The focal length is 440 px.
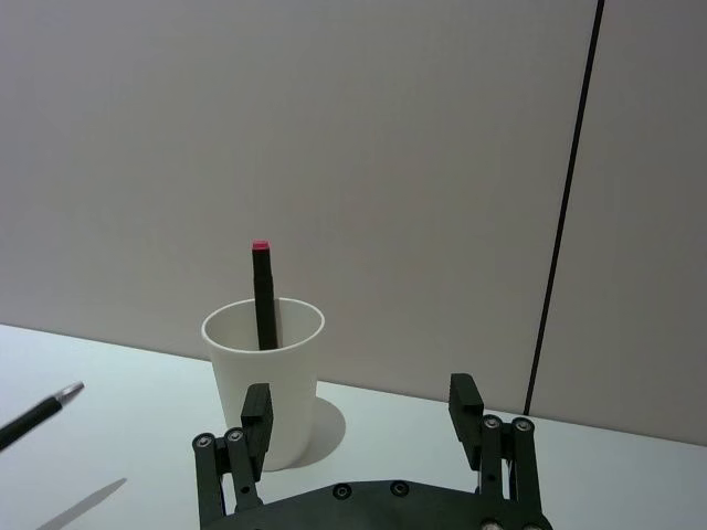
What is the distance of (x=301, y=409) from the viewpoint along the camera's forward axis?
319 mm

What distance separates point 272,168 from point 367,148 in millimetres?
87

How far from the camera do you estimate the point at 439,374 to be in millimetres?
411

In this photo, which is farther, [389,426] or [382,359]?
[382,359]

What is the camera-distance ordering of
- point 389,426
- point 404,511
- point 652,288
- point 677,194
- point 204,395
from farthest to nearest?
point 204,395
point 389,426
point 652,288
point 677,194
point 404,511

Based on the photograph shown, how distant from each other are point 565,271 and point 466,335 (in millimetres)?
99

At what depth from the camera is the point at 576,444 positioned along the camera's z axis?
363mm

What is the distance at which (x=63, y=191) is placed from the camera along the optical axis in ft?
1.482

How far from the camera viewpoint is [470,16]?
0.299 meters

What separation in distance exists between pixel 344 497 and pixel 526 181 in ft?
0.947

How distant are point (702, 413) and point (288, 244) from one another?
0.379 m

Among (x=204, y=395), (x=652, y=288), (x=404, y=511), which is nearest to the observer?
(x=404, y=511)

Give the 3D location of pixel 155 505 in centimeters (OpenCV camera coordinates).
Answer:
(-14.0, 17.1, 30.8)

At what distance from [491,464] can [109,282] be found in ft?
1.548

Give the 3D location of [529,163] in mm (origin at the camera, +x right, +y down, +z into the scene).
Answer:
(133, -76, 323)

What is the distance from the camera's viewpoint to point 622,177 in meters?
0.308

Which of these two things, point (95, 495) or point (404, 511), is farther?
point (95, 495)

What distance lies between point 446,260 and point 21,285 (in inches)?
19.78

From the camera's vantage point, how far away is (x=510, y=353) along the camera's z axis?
0.384 meters

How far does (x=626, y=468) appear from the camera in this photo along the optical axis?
342 mm

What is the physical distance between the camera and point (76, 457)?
34.6 centimetres

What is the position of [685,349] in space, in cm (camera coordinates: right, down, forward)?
(26.5, 6.6, 34.1)

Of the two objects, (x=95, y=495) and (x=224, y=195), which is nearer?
(x=95, y=495)
